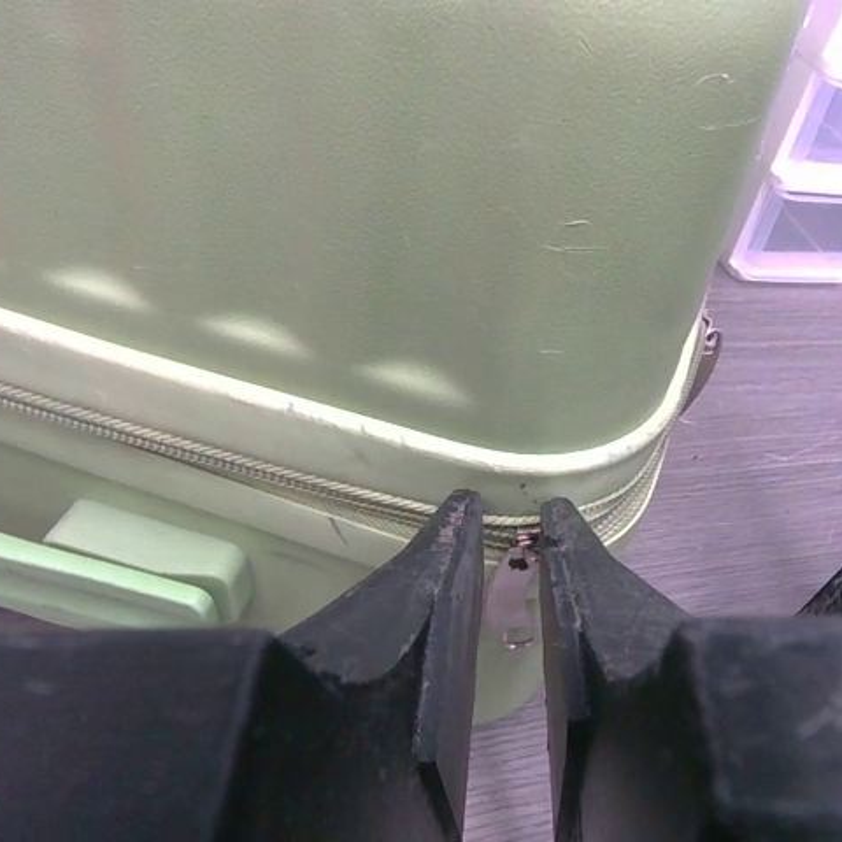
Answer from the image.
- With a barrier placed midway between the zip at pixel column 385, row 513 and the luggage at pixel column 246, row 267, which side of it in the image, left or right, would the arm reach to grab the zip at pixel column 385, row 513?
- right
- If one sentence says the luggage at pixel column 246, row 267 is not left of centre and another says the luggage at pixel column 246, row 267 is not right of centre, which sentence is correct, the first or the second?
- the second
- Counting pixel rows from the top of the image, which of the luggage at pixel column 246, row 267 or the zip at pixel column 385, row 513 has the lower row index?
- the luggage
